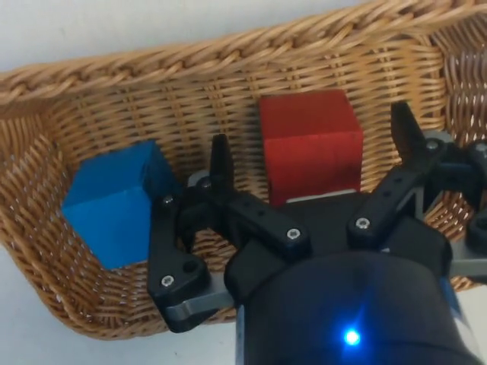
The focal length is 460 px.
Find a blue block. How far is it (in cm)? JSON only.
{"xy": [116, 185], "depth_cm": 25.1}
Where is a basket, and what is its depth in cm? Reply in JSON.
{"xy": [386, 51], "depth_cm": 26.0}
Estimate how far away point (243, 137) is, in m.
0.288
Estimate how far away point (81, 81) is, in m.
0.211
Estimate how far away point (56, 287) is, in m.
0.291
